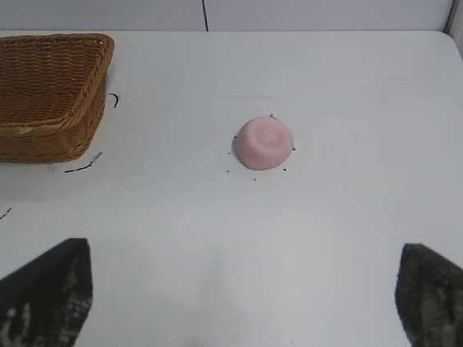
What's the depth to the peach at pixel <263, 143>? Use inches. ~18.3 in
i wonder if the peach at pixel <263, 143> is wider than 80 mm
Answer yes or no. no
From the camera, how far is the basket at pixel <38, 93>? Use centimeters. ~59.5 cm
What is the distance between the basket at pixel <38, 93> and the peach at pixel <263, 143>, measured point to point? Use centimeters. ~34.4 cm
